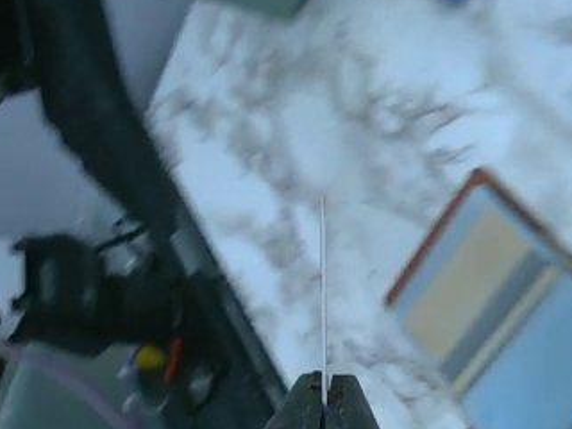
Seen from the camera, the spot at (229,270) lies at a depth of 59.4 cm.
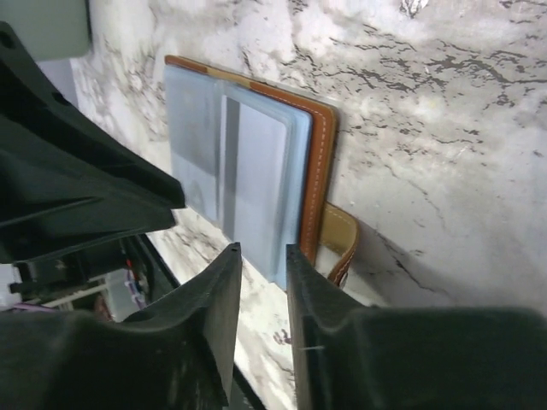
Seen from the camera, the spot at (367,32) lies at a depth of 11.3 cm.
